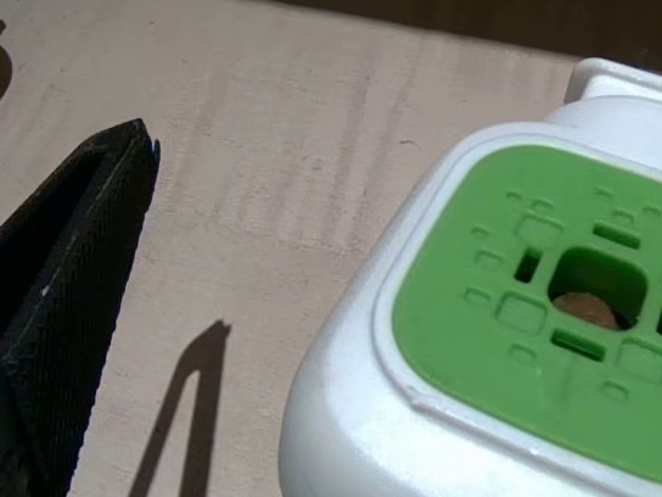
How far is the spot at pixel (x=360, y=123) from me, looking through this camera? Roughly is fine.
About 20 cm.
What's the distance to the spot at pixel (x=464, y=241) from the camera position? Roughly is fine.
Looks like 8 cm.
Looking at this photo, would you say the spot at pixel (x=346, y=28) is nearer to the camera than the spot at pixel (x=419, y=461)?
No.
For this image, is the camera closer to the spot at pixel (x=258, y=465) or not, when compared with the spot at pixel (x=453, y=437)?
No.
Determine the distance from the spot at pixel (x=464, y=241) to the spot at pixel (x=453, y=437). Roughly is fine.
I'd say 2 cm.
The spot at pixel (x=454, y=245) closer than 10 cm to the lens?
Yes.
Judging from the image, how far is the spot at pixel (x=258, y=465) from the spot at pixel (x=360, y=123)? Roughly is fine.
Looks like 9 cm.
